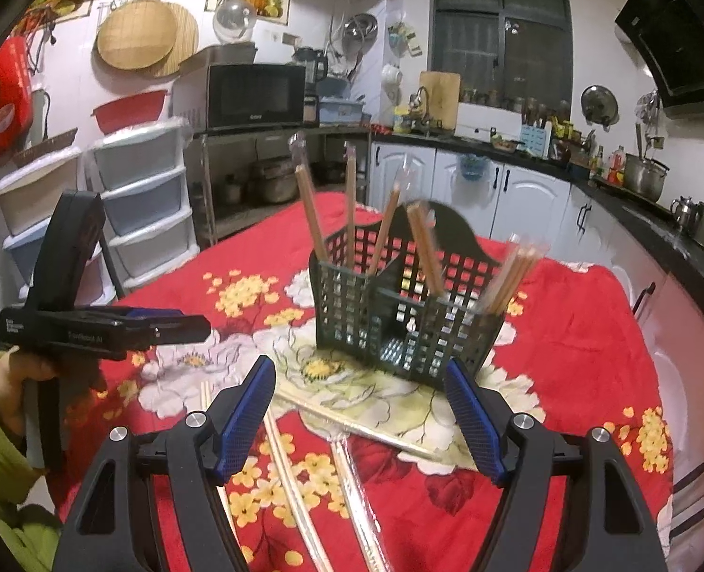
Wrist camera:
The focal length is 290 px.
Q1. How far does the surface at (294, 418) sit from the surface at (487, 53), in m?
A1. approx. 2.611m

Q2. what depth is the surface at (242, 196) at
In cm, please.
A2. approx. 130.0cm

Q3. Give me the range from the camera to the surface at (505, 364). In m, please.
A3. approx. 0.289m

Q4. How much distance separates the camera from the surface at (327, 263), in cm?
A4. approx. 26.7cm

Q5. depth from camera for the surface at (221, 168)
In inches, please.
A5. approx. 50.9in

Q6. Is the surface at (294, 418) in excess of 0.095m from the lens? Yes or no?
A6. yes

